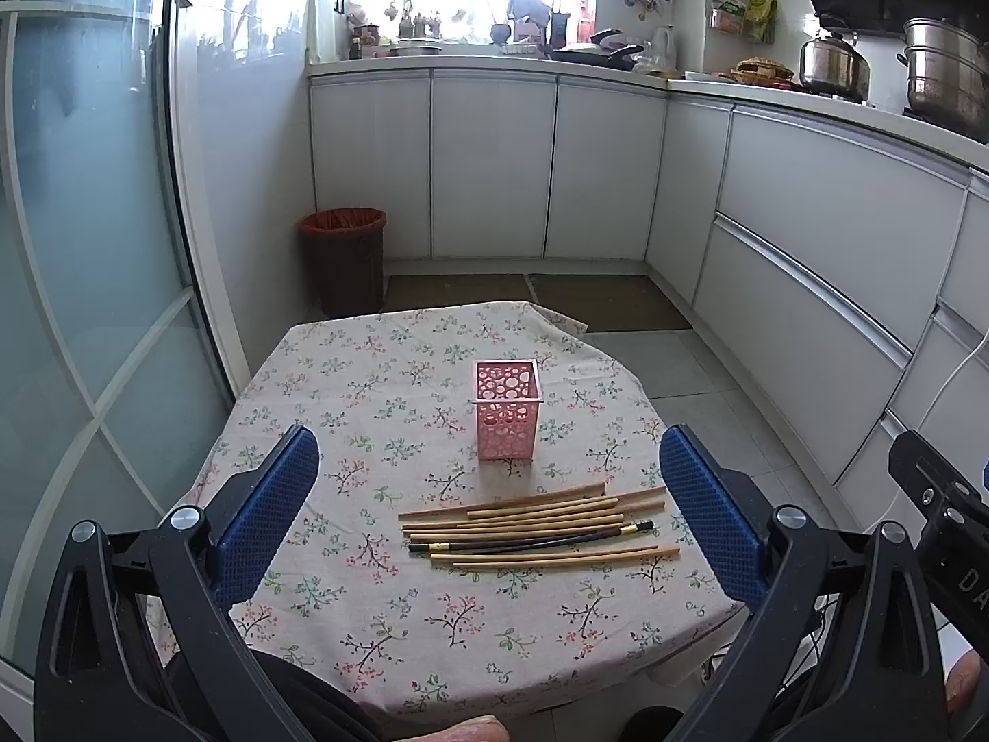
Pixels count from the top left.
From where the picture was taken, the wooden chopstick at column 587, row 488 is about 44.7 centimeters away.
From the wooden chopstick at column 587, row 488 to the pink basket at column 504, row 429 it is 12.0 centimeters.
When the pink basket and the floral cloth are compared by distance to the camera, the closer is the floral cloth.
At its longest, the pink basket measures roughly 11.8 centimeters.
